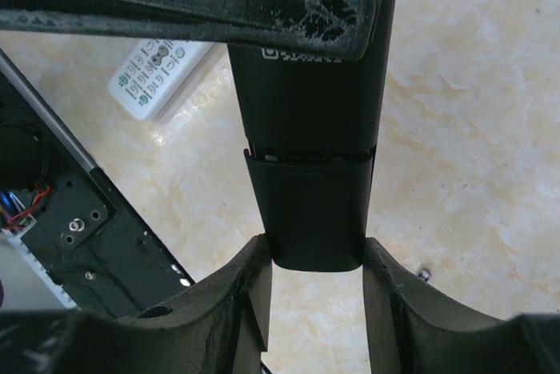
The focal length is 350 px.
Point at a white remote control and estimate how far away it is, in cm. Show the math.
Location: (162, 60)
Opposite edges: (134, 49), (179, 85)
Size in the image = sqrt((179 - 134)^2 + (85 - 49)^2) = 58 px
Physical size: about 4.8 cm
Depth = focal length * physical size / size in the image = 350 * 4.8 / 58 = 29.0 cm
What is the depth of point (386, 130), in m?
0.310
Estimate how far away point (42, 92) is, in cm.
33.9
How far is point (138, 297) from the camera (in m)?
0.352
